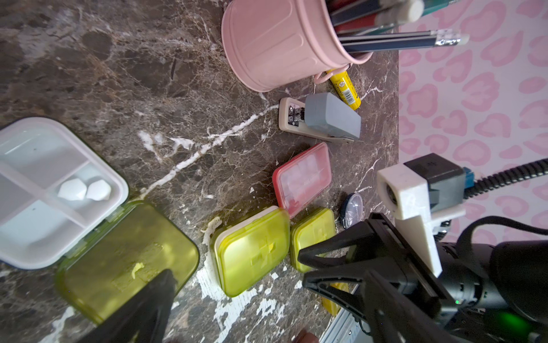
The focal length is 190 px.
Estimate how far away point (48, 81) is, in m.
0.121
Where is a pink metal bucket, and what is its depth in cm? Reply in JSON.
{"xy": [282, 45], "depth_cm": 15.1}
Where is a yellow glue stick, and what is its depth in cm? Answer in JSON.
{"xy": [341, 81], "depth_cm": 30.8}
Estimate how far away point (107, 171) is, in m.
0.132
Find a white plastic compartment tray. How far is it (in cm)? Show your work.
Location: (44, 156)
Edge pixels: (64, 126), (64, 253)
Apparent size = 253 − 126 = 127 px
Physical size ≈ 7.5 cm
Distance = focal length × physical size / apparent size = 190 × 7.5 / 127 = 11.2 cm
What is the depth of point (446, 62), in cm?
52.0
